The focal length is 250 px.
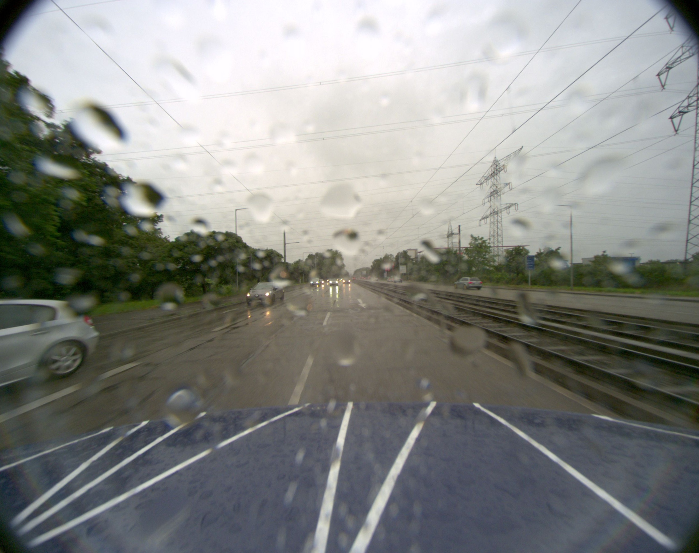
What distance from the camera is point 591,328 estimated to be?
8239 mm

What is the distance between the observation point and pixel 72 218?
50.8 ft

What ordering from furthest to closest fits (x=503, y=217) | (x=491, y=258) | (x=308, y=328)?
(x=503, y=217) > (x=491, y=258) > (x=308, y=328)

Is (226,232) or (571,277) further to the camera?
(571,277)

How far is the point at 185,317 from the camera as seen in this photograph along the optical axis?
11.3 meters

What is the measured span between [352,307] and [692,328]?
11999 mm

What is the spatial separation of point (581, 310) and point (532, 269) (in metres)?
22.8

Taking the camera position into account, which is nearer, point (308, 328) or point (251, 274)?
point (308, 328)

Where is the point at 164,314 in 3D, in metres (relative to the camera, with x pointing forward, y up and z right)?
(12.15, -1.72, -9.24)

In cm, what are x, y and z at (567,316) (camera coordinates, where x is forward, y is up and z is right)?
(1010, -151, 891)

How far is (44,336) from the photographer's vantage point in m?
3.99

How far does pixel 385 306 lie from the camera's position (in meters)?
13.8

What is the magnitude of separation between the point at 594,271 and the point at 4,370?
36.9 meters

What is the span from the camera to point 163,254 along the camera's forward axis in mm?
20262

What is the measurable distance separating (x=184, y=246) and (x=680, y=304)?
31.7 metres

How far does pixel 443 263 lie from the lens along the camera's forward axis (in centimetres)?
5246

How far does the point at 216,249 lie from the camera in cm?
2021

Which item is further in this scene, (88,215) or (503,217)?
(503,217)

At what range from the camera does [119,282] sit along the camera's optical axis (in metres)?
22.6

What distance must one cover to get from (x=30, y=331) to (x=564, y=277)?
126 feet

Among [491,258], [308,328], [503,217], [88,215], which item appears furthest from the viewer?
[503,217]

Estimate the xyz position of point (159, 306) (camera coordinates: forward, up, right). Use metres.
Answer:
(14.00, -1.55, -10.92)

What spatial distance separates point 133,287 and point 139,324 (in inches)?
685
